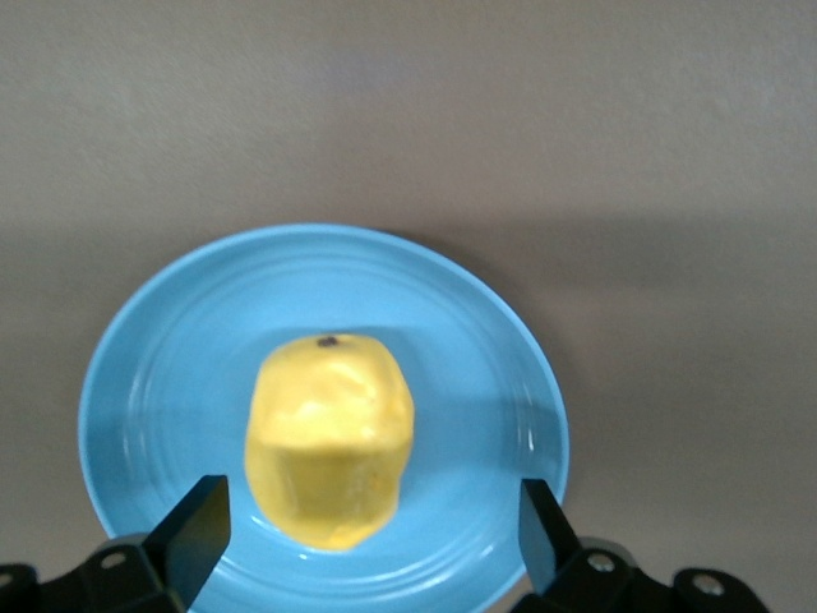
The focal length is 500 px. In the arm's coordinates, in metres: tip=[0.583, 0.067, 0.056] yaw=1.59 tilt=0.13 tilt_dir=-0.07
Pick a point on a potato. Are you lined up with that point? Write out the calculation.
Potato: pixel (329, 436)
Spot straight below the gripper: (381, 468)
Error right in the image ~ -0.017 m
Error up in the image ~ 0.015 m
Image right, in the arm's axes = (cos(yaw), sin(yaw)) = (cos(1.59), sin(1.59)) = (-0.019, 1.000)
Image up, in the arm's axes = (-sin(yaw), cos(yaw)) = (-1.000, -0.019)
Move = error right * image right + error up * image up = -0.017 * (-0.019, 1.000) + 0.015 * (-1.000, -0.019) = (-0.015, -0.017) m
Goal = tip + move = (0.583, 0.067) + (-0.015, -0.017) = (0.568, 0.050) m
Length of the move = sqrt((-0.015)**2 + (-0.017)**2) = 0.023 m
Lined up (within 0.02 m)? 0.023 >= 0.02, so no
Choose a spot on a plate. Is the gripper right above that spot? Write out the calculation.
Plate: pixel (155, 385)
Spot straight below the gripper: (381, 468)
Error right in the image ~ -0.098 m
Error up in the image ~ 0.017 m
Image right, in the arm's axes = (cos(yaw), sin(yaw)) = (cos(1.59), sin(1.59)) = (-0.019, 1.000)
Image up, in the arm's axes = (-sin(yaw), cos(yaw)) = (-1.000, -0.019)
Move = error right * image right + error up * image up = -0.098 * (-0.019, 1.000) + 0.017 * (-1.000, -0.019) = (-0.015, -0.098) m
Goal = tip + move = (0.583, 0.067) + (-0.015, -0.098) = (0.568, -0.031) m
Length of the move = sqrt((-0.015)**2 + (-0.098)**2) = 0.099 m
Lined up (within 0.02 m)? 0.099 >= 0.02, so no
